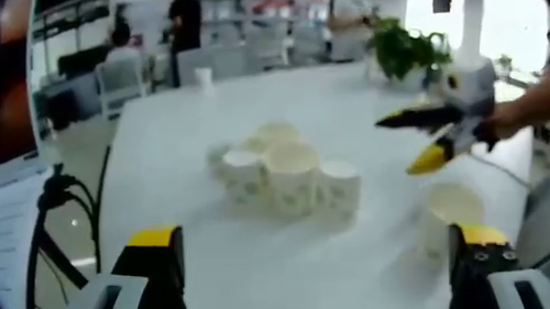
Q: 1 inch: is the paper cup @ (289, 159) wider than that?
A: Yes.
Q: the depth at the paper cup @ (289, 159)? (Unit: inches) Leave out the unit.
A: 11.7
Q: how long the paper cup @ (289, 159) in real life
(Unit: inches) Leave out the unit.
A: 4.1
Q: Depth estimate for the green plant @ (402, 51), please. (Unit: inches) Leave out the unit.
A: 32.3
